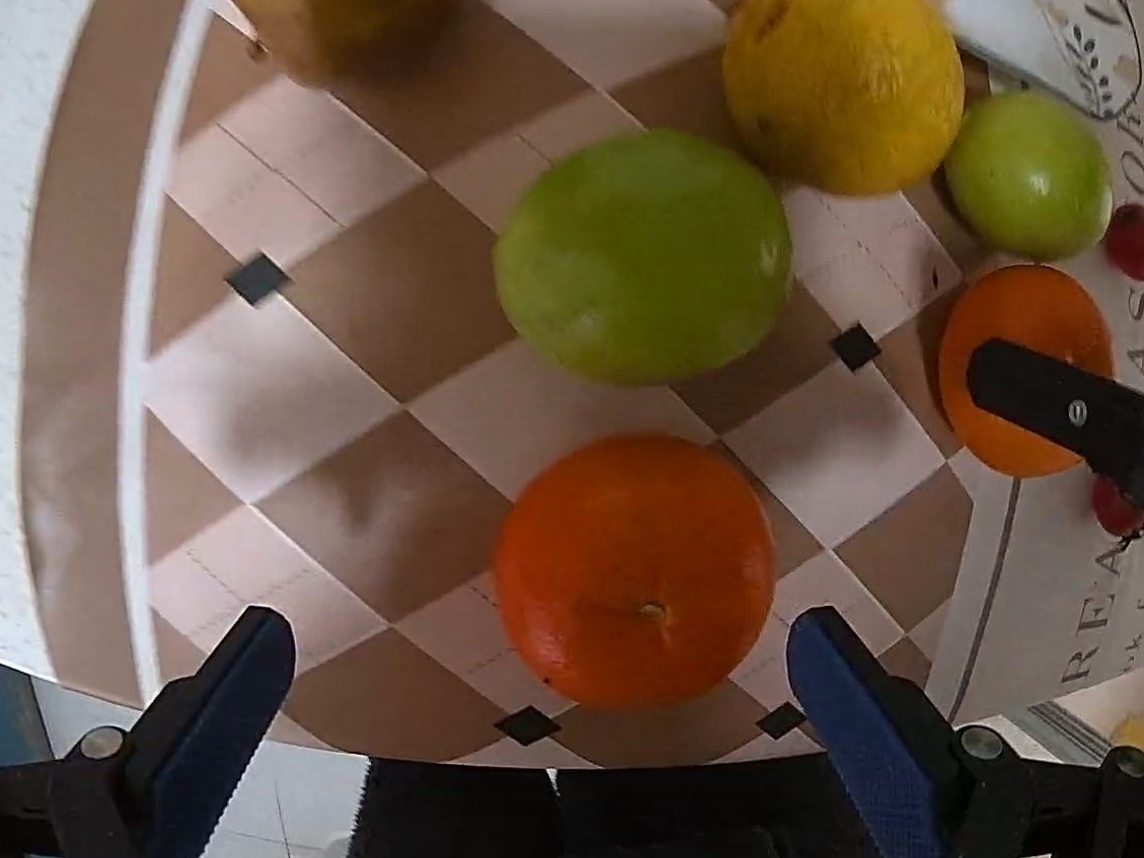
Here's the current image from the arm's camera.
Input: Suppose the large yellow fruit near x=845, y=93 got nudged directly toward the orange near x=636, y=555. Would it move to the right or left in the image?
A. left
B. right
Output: A
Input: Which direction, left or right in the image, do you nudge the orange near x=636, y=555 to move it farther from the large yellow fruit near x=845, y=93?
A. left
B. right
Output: A
